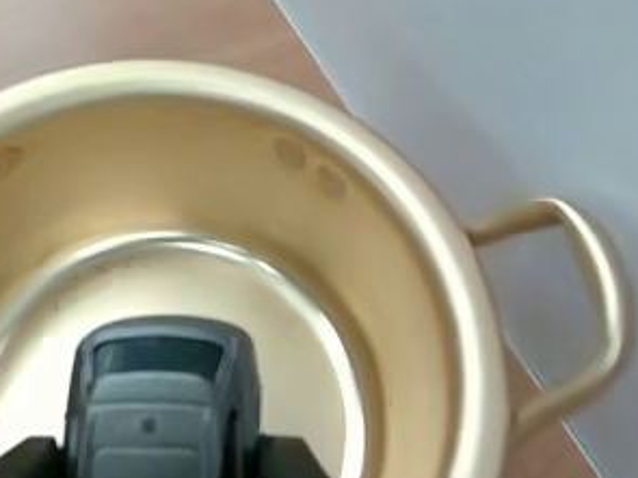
Give me the depth of pixel (x=440, y=286).
about 19.9 cm
What's the camera's distance to pixel (x=178, y=373)?
about 10.9 cm
Which one is closer up, pixel (x=351, y=65) or pixel (x=511, y=76)?
pixel (x=511, y=76)
Give the 3D distance separating pixel (x=466, y=249) and pixel (x=440, y=286).
about 1.1 cm
Camera distance of pixel (x=498, y=295)?
about 27.5 cm
How far is pixel (x=498, y=295) away from pixel (x=511, y=76)?
about 7.8 cm
